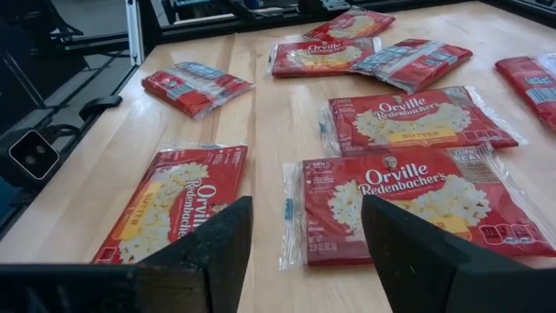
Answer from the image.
**Tell me the distance between the camera and pixel (82, 191). Measure in cm.**
28.9 cm, roughly.

**Tell me the distance between the camera and the tabletop @ (260, 113). Measure in cm.**
35.9 cm, roughly.

**Tell me the distance between the camera and pixel (68, 80). Measure in cm.**
286.4 cm, roughly.

**Tell me the distance between the camera and the popcorn bags @ (417, 200). Measure in cm.**
21.5 cm, roughly.

**Tell me the distance between the camera and pixel (115, 244). Measure in cm.**
21.7 cm, roughly.

**Tell me the distance between the camera and pixel (414, 54). Measure in cm.**
39.2 cm, roughly.

